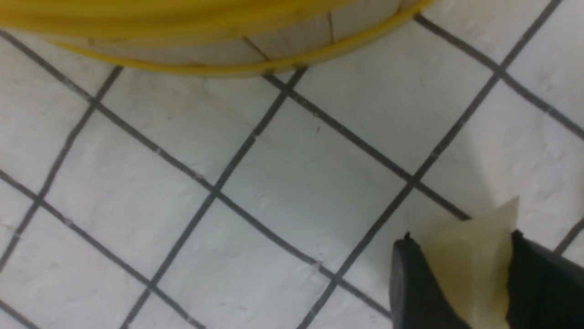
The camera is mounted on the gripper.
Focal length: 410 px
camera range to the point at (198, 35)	8 cm
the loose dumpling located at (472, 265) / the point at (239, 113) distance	9 cm
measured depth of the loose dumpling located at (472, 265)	12 cm
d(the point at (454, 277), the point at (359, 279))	3 cm
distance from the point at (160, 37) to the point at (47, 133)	9 cm
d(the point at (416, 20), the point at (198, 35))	8 cm
